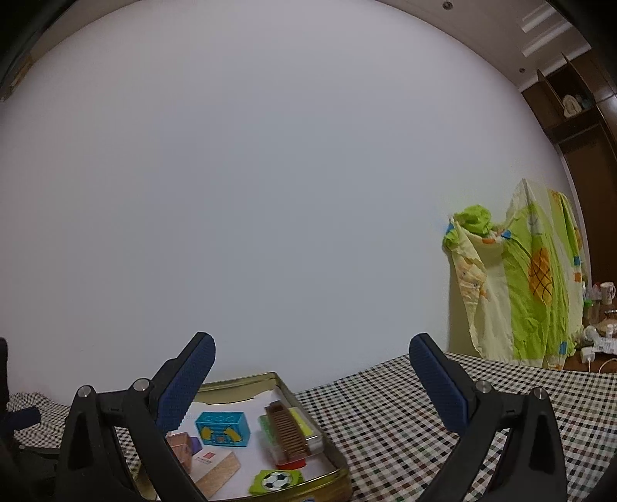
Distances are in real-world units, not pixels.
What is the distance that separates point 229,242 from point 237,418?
29.0 centimetres

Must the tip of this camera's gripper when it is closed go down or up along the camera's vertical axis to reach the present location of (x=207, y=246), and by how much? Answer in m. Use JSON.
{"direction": "up", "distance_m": 0.068}

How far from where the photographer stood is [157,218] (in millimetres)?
366

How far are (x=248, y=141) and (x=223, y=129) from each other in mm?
64

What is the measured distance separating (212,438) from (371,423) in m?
0.197

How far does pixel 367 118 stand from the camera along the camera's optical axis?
1.728ft

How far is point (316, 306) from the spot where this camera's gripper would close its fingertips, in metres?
0.314

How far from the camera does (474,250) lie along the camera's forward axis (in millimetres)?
513

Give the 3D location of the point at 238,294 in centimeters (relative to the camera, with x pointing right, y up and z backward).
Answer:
(-12.7, -5.4, -40.1)

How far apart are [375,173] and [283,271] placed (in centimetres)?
31.5

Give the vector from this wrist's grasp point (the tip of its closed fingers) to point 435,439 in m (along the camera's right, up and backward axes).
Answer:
(0.128, -0.146, -0.041)

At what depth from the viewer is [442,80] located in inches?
27.15

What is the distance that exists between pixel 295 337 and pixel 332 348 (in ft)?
0.256

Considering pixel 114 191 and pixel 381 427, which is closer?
pixel 381 427

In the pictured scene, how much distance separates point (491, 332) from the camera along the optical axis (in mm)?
433

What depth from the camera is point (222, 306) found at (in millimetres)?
389

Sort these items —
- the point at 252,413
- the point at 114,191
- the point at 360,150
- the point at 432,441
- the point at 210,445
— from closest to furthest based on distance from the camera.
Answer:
the point at 432,441 → the point at 210,445 → the point at 252,413 → the point at 114,191 → the point at 360,150

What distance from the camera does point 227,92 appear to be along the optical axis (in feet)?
1.387

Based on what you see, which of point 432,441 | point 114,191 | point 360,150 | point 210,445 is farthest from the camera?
point 360,150

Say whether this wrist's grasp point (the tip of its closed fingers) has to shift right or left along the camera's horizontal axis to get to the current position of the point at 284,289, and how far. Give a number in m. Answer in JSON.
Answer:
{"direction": "left", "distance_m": 0.050}

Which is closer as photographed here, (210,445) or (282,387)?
(210,445)

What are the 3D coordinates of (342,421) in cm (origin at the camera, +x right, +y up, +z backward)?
(4.1, -20.6, -26.1)

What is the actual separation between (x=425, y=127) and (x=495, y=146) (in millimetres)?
542

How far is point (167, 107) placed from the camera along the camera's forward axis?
0.377 m

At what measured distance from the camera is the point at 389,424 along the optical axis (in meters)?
0.229

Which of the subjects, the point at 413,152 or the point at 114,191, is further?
the point at 413,152

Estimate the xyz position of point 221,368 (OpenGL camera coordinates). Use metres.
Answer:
(-0.158, -0.184, -0.368)
